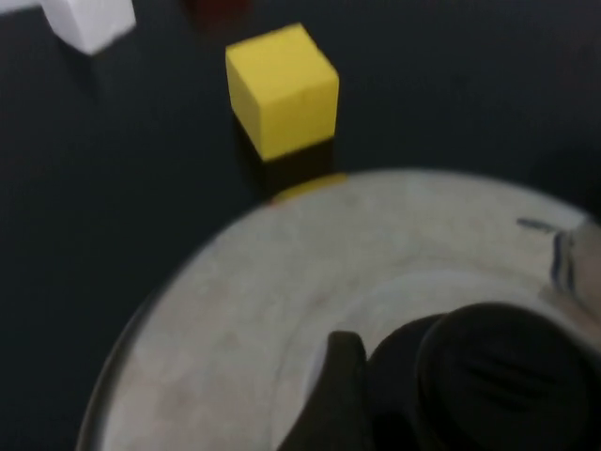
Find the distance between the surface at (175, 111) and the camera. [centimeters]
=> 31.2 centimeters
Farther one, the surface at (561, 54) or the surface at (278, 71)?
=> the surface at (561, 54)
Which one's nearer, the surface at (403, 63) or the surface at (188, 229)?
=> the surface at (188, 229)
Looking at this photo, what's the depth of the surface at (347, 137) in centimeters?
=> 29.8 centimeters
